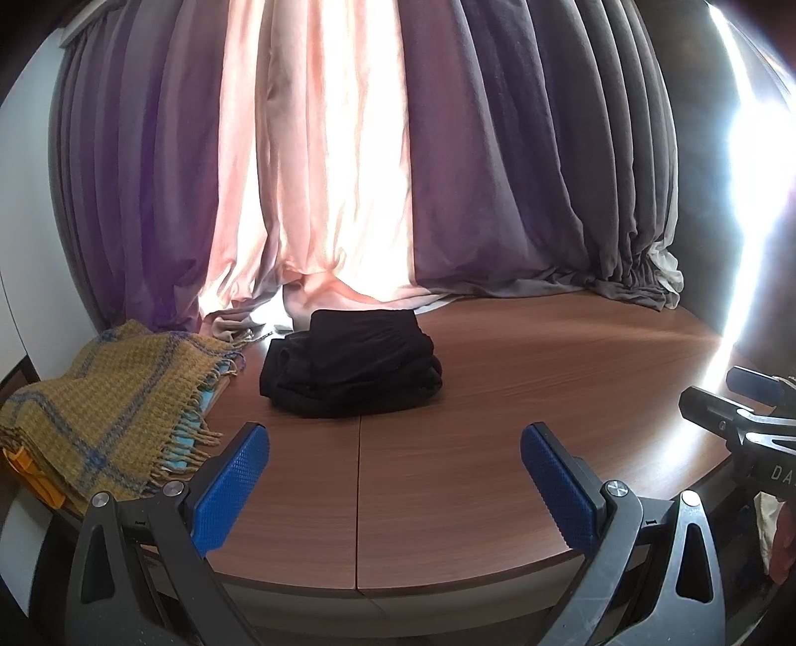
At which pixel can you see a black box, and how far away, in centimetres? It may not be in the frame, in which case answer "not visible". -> not visible
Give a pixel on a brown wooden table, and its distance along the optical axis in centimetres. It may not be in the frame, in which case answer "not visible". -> (523, 378), 46.7 centimeters
